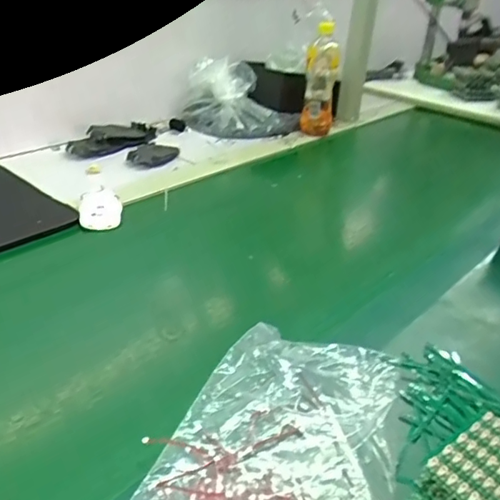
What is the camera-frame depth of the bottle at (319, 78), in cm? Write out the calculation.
Opposite edges: (327, 21), (315, 136)
Physical size parallel to the image plane ~ 23.8 cm
Size in pixels = sqrt((327 - 315)**2 + (136 - 21)**2) = 116 px
Focal length ~ 530 px
Distance = focal length * physical size / size in pixels = 530 * 23.8 / 116 = 108.7 cm
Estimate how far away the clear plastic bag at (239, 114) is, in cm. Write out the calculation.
Opposite edges: (180, 114), (299, 114)
Physical size parallel to the image plane ~ 25.2 cm
Size in pixels = 299 - 180 = 119 px
Distance = focal length * physical size / size in pixels = 530 * 25.2 / 119 = 112.2 cm
